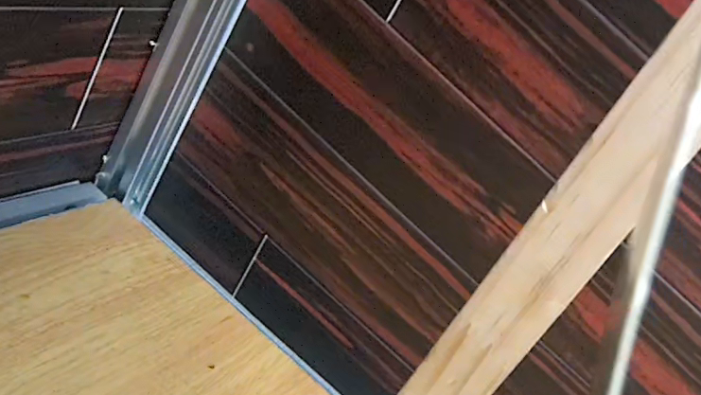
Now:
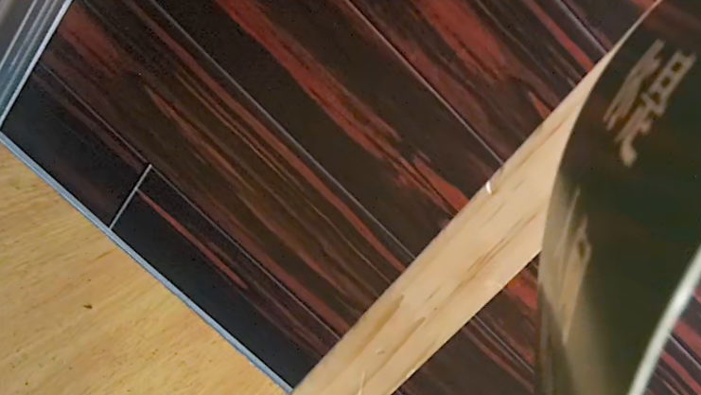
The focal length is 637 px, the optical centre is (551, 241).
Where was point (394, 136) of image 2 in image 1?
[480, 191]
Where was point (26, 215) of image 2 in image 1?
[161, 285]
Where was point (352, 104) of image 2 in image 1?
[440, 164]
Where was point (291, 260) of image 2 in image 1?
[389, 317]
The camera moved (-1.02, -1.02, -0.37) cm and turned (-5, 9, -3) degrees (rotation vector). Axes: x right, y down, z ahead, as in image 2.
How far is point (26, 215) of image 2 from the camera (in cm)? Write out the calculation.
In image 1: (161, 285)
Lens distortion: small
Corrected for the turn = (161, 285) rotated by (5, -9, 3) degrees = (7, 205)
Disparity in x = 7 − 26 = -19 px
Pixels from centre = 7 − 551 = -544 px
Depth = (focal length × move right − pixels from centre × move ahead) ÷ disparity = (637 × (-1.02) − (-544) × (-0.37)) ÷ (-19) = (-649.74 − 201.28) ÷ (-19) = -851.02 ÷ (-19) = 44.8 cm
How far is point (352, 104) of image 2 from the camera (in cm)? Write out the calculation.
In image 1: (440, 164)
Lens distortion: small, but non-square pixels can throw off triangulation
Estimated depth ≈ 48.4 cm
